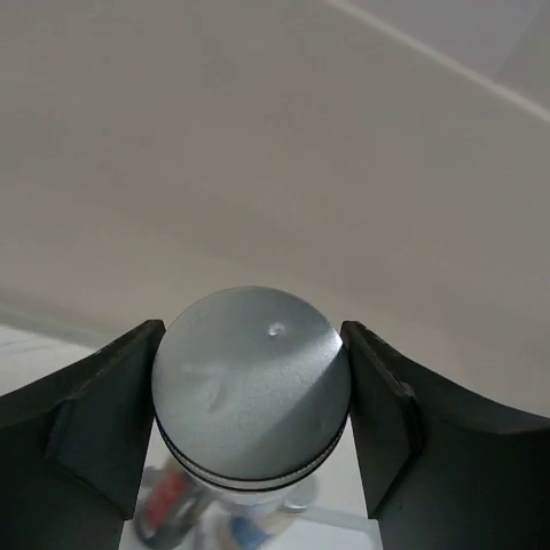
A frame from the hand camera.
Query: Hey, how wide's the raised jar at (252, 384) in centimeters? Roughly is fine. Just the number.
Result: 5
